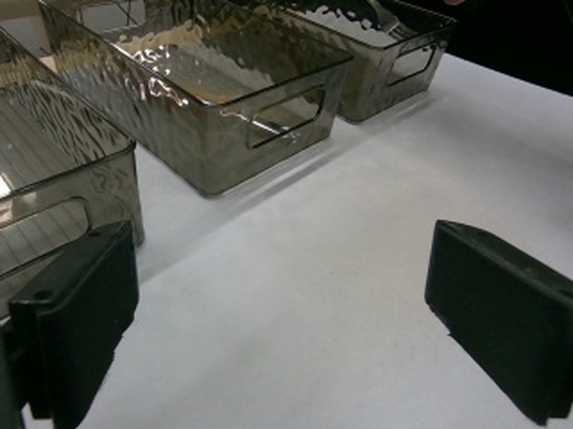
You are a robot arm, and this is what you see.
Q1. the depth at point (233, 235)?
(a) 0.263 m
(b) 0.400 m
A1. a

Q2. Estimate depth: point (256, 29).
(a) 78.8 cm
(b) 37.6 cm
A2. b

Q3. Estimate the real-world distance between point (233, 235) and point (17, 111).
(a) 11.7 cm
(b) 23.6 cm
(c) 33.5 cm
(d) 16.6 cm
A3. b

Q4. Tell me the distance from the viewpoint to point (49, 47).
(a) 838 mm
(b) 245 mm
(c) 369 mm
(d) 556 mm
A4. c

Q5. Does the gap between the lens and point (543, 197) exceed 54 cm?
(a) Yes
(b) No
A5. b

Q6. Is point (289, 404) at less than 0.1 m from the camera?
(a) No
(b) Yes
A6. a

